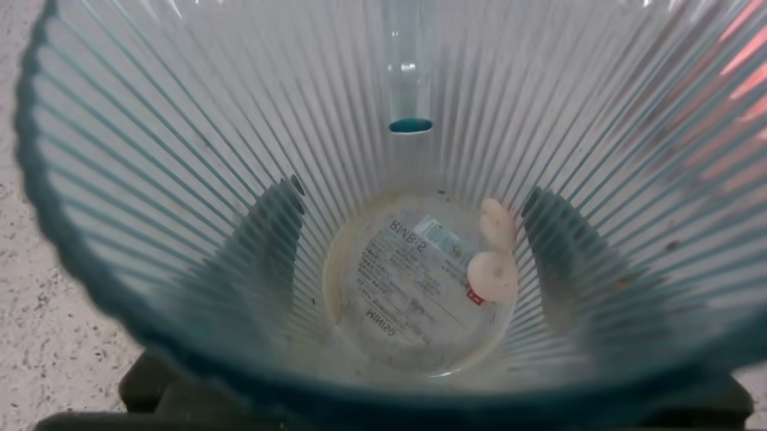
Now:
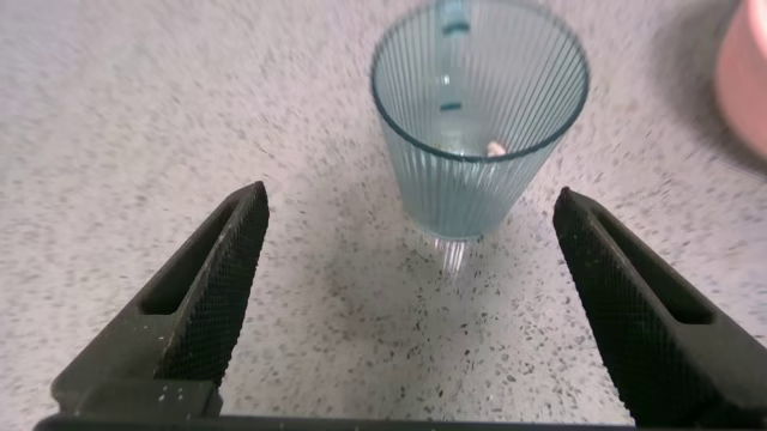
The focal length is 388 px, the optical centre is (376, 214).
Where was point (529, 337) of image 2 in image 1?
out of view
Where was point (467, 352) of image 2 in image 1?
out of view
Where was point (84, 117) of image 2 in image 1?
out of view
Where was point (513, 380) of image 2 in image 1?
out of view
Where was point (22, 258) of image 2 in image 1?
out of view
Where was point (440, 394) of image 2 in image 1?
out of view
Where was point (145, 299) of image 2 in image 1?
on the gripper
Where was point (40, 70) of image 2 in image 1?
out of view
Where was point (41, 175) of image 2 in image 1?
out of view
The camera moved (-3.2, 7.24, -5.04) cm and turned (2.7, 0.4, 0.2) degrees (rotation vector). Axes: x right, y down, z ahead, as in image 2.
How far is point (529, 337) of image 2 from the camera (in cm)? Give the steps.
Same point in image 1: out of view, so can't triangulate
Estimated depth: about 21.2 cm
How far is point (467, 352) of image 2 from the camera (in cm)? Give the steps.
Same point in image 1: out of view, so can't triangulate
Estimated depth: about 21.2 cm
